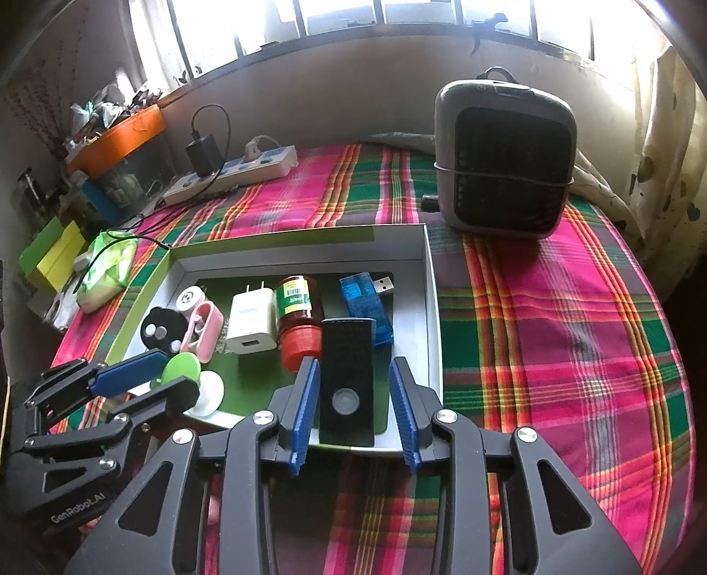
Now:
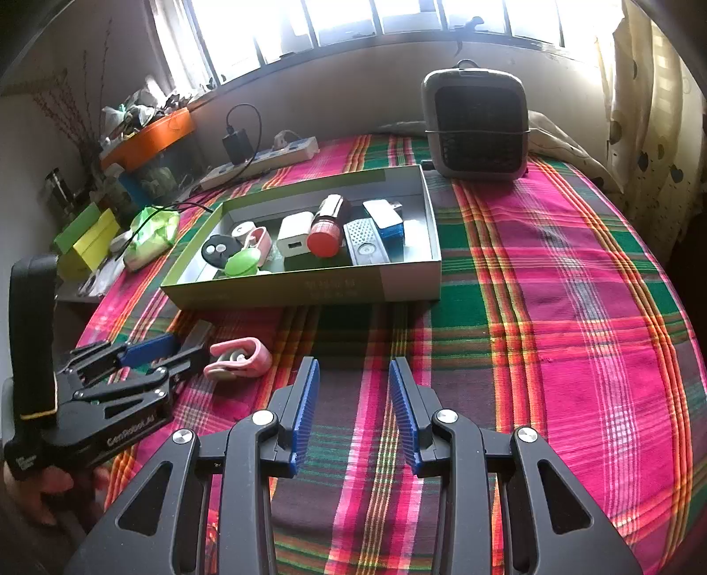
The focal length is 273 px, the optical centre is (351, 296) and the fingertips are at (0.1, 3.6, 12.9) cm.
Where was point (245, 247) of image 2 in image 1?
[188, 334]
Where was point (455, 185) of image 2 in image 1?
[467, 245]
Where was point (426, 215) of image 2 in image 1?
[427, 308]
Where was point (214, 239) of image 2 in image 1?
[154, 315]
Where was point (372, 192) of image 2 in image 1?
[356, 254]
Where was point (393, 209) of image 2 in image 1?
[382, 296]
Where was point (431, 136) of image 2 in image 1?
[443, 174]
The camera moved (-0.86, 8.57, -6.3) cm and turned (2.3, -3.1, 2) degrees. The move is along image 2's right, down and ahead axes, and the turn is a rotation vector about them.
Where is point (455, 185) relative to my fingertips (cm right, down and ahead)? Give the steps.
In image 1: (467, 245)
Lens distortion: too large to triangulate
Depth: about 26.9 cm
Right of the camera: about 11.5 cm
Down from the camera: about -12.4 cm
From the fingertips = (right, down, depth) - fingertips = (11.5, -12.4, 26.9) - (0.1, 3.6, 12.9) = (11.4, -16.0, 14.0) cm
Is that point where the fingertips would close? no
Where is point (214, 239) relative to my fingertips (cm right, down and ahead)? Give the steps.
In image 1: (154, 315)
Lens distortion: too large to triangulate
Depth: about 24.9 cm
Right of the camera: about -14.1 cm
Down from the camera: about -5.9 cm
From the fingertips = (right, down, depth) - fingertips = (-14.1, -5.9, 24.9) - (0.1, 3.6, 12.9) = (-14.2, -9.5, 12.0) cm
Is that point where the fingertips would close? no
